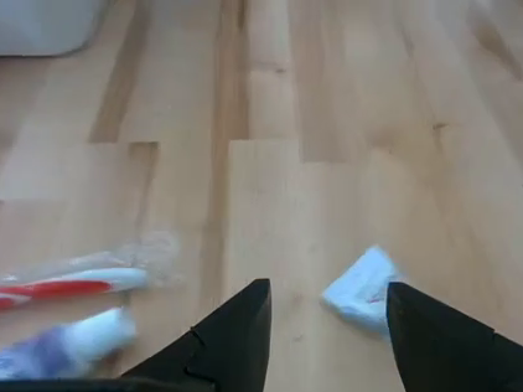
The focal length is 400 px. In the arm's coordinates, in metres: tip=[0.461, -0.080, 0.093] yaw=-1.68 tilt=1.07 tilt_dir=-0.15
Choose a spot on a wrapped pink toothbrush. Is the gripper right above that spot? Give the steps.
Wrapped pink toothbrush: pixel (17, 296)
Spot straight below the gripper: (308, 390)
Gap right in the picture: about -0.131 m
Gap up in the picture: about 0.037 m
Picture right, in the arm's axes = (cos(yaw), sin(yaw)) = (cos(-1.68), sin(-1.68)) = (-0.109, -0.994)
Picture up, in the arm's axes = (-sin(yaw), cos(yaw)) = (0.994, -0.109)
Move = gap right * picture right + gap up * picture up = -0.131 * (-0.109, -0.994) + 0.037 * (0.994, -0.109) = (0.051, 0.126) m
New position = tip + move = (0.461, -0.080) + (0.051, 0.126) = (0.512, 0.046) m
Distance to move = sqrt(0.051^2 + 0.126^2) = 0.136 m
Lined up (within 0.02 m)? 0.136 >= 0.02, so no
